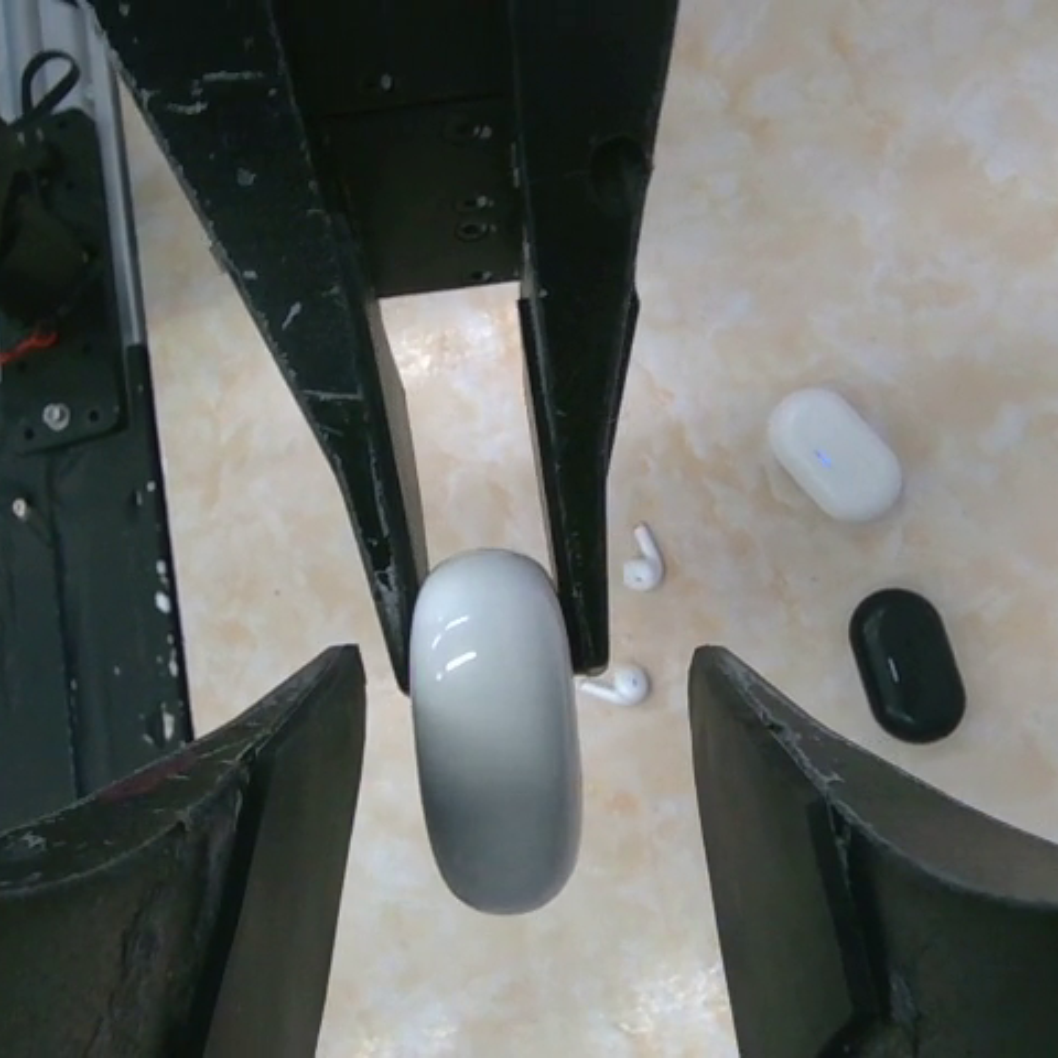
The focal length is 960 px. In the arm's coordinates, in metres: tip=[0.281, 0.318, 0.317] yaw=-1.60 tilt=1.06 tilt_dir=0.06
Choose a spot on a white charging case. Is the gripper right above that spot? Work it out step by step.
White charging case: at (829, 446)
Going straight down, the gripper lands at: (528, 667)
Gap right in the image ≈ 0.085 m
Gap up in the image ≈ 0.109 m
Image right, in the arm's axes = (cos(yaw), sin(yaw)) = (cos(-1.60), sin(-1.60)) = (-0.029, -1.000)
Image up, in the arm's axes = (-sin(yaw), cos(yaw)) = (1.000, -0.029)
Move = gap right × image right + gap up × image up = 0.085 × (-0.029, -1.000) + 0.109 × (1.000, -0.029) = (0.107, -0.088) m
Target = tip + move = (0.281, 0.318) + (0.107, -0.088) = (0.388, 0.230) m
Length of the move = √(0.107² + (-0.088)²) = 0.139 m
Lined up (within 0.02 m)? 0.139 ≥ 0.02, so no
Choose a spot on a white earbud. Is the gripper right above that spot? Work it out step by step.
White earbud: at (646, 567)
Going straight down, the gripper lands at: (528, 667)
Gap right in the image ≈ 0.002 m
Gap up in the image ≈ 0.059 m
Image right, in the arm's axes = (cos(yaw), sin(yaw)) = (cos(-1.60), sin(-1.60)) = (-0.029, -1.000)
Image up, in the arm's axes = (-sin(yaw), cos(yaw)) = (1.000, -0.029)
Move = gap right × image right + gap up × image up = 0.002 × (-0.029, -1.000) + 0.059 × (1.000, -0.029) = (0.059, -0.004) m
Target = tip + move = (0.281, 0.318) + (0.059, -0.004) = (0.340, 0.314) m
Length of the move = √(0.059² + (-0.004)²) = 0.059 m
Lined up (within 0.02 m)? 0.059 ≥ 0.02, so no
